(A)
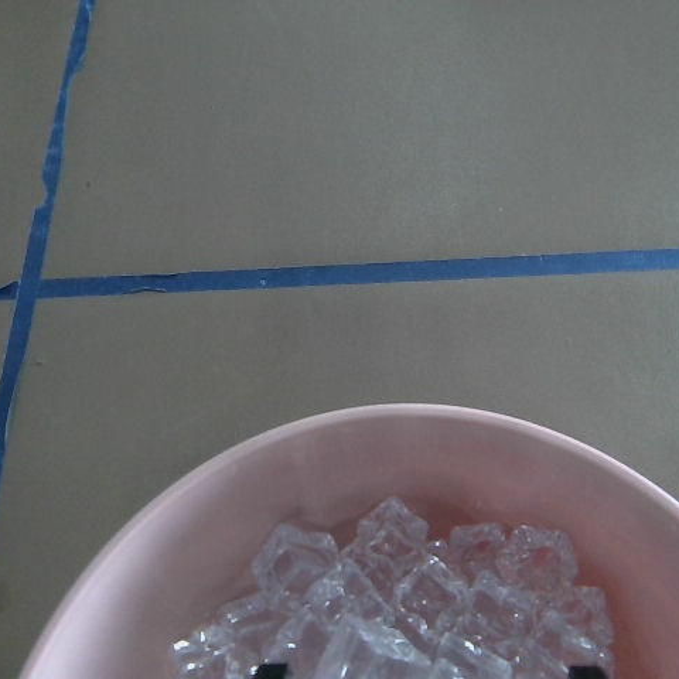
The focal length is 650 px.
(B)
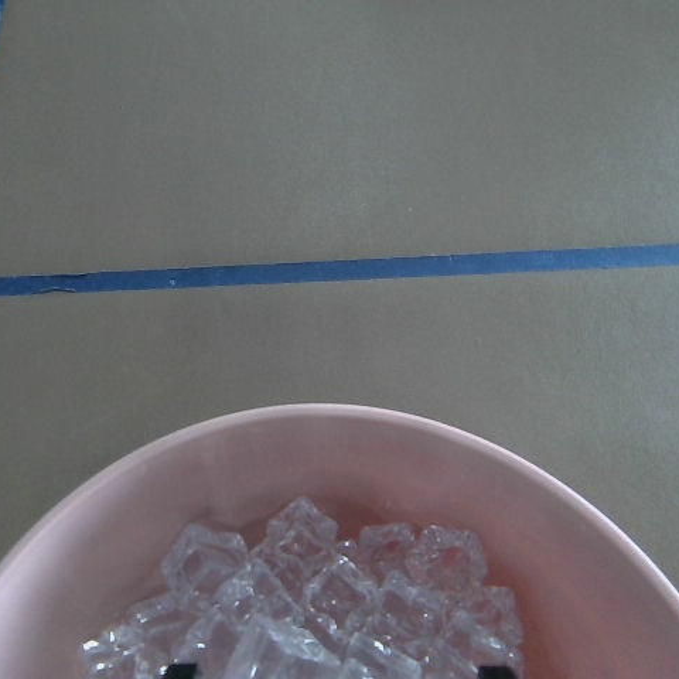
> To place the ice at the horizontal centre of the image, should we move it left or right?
left
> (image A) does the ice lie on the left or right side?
right
